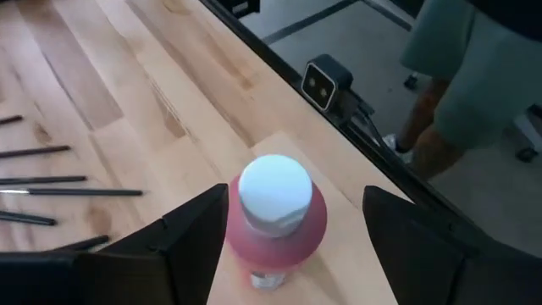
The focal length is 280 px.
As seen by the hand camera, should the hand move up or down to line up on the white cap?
up
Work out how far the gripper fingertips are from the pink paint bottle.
1.7cm
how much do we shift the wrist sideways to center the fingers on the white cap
left 0.9cm
